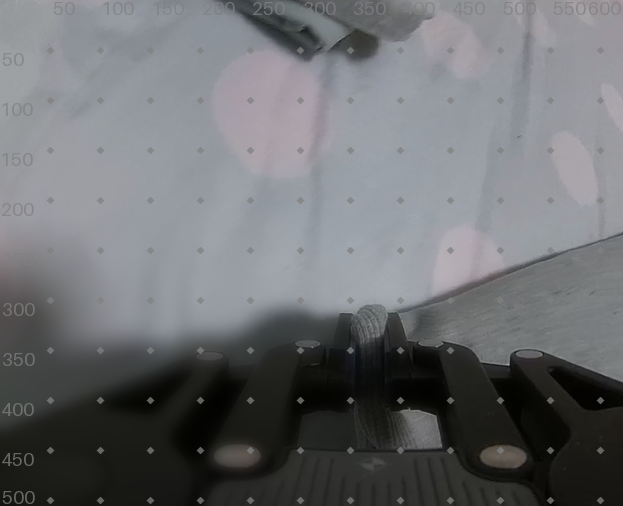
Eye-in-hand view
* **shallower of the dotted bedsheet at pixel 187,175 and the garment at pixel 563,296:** The dotted bedsheet
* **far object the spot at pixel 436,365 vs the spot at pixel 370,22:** The spot at pixel 370,22
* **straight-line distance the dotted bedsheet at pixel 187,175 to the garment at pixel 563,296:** 24.2 centimeters
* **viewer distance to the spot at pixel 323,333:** 19.7 centimeters
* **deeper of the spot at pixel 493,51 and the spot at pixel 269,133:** The spot at pixel 493,51
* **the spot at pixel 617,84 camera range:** 44.4 centimeters
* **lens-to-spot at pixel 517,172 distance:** 28.6 centimeters
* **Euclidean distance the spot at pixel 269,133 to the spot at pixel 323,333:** 9.7 centimeters
